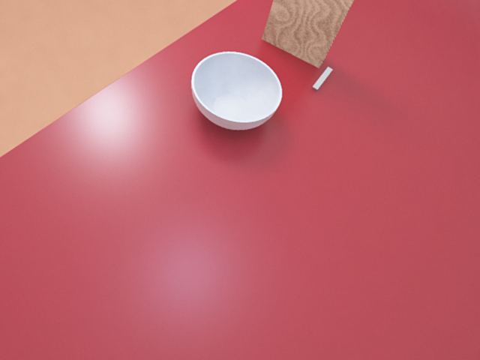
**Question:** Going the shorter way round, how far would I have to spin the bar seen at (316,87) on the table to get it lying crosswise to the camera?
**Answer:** 57°

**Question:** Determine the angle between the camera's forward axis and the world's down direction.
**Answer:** 31°

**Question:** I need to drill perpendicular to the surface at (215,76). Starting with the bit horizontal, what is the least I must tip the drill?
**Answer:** 41°

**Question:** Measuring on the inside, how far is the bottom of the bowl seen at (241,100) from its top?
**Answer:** 5.5 cm

